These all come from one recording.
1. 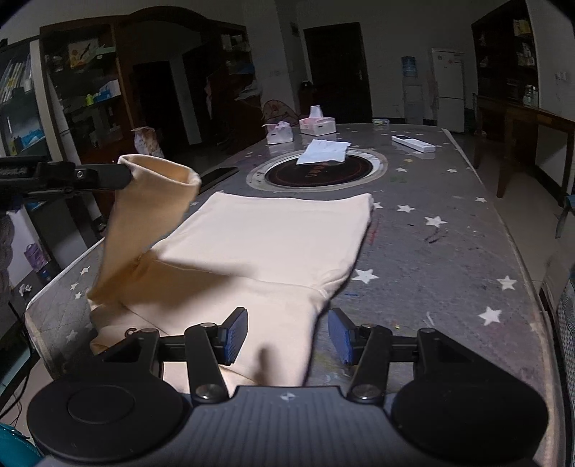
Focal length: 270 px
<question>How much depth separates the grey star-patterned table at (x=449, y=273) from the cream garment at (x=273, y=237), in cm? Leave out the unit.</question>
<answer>9.8</answer>
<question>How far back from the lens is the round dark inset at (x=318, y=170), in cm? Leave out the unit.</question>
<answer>55.5</answer>
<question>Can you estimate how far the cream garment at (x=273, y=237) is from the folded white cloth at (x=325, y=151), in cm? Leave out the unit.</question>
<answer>40.7</answer>
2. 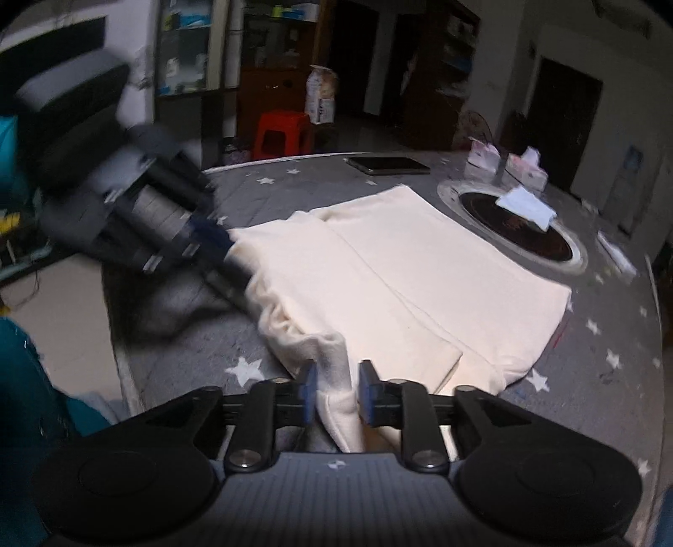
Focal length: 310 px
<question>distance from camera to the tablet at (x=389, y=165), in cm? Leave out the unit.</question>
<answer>54.1</answer>
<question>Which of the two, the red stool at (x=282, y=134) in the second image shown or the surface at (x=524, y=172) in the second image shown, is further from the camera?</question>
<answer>red stool at (x=282, y=134) in the second image shown</answer>
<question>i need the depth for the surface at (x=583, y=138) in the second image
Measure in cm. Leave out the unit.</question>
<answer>301.0</answer>
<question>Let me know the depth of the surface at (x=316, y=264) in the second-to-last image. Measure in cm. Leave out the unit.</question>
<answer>27.0</answer>
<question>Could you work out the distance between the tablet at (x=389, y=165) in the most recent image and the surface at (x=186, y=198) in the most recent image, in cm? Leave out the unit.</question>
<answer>44.1</answer>
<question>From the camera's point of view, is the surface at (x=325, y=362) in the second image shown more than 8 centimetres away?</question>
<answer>yes</answer>
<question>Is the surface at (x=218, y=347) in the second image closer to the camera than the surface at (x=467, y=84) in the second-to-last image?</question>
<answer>yes</answer>
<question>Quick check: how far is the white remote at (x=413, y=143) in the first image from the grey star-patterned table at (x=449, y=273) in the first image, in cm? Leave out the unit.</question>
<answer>49.6</answer>
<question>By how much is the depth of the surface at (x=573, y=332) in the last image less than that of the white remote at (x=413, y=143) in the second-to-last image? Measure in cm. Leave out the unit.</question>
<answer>33.2</answer>
